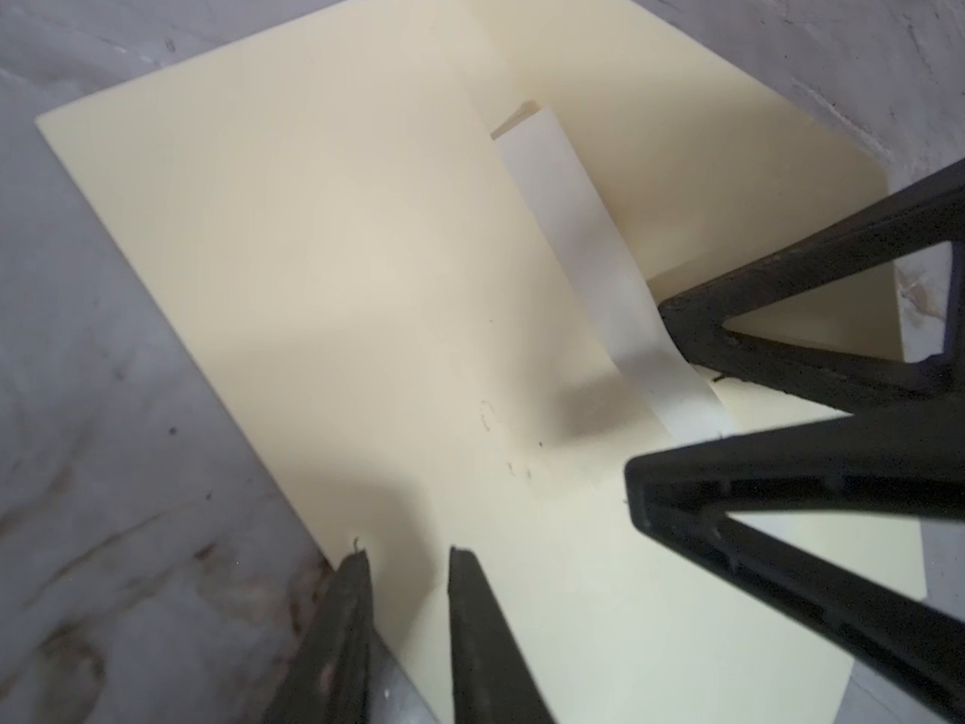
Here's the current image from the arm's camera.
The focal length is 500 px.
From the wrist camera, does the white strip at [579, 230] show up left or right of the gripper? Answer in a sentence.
To center on the white strip at [579, 230], the arm must translate right.
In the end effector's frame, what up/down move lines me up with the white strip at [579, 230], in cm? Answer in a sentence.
The up/down move of the end effector in its own frame that lines it up with the white strip at [579, 230] is 4.1 cm up.
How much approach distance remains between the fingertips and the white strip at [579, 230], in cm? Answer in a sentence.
In the pointing direction, the distance still to close between the jaws and the white strip at [579, 230] is 6.9 cm.
